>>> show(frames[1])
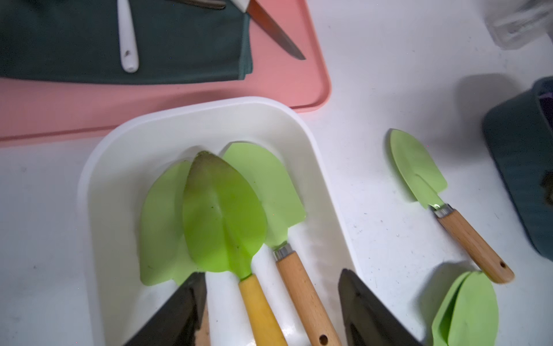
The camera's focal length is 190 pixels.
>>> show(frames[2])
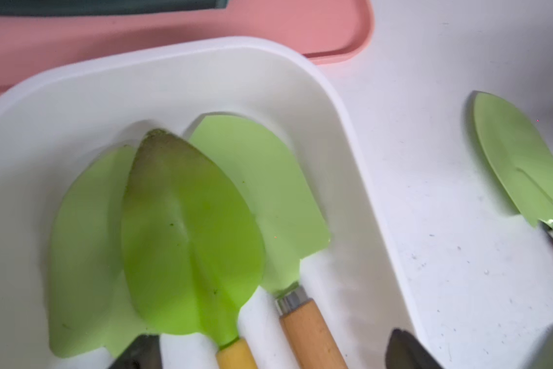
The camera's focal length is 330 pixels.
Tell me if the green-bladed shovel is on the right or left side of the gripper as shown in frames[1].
Right.

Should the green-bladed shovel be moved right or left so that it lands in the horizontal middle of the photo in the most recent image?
Left.

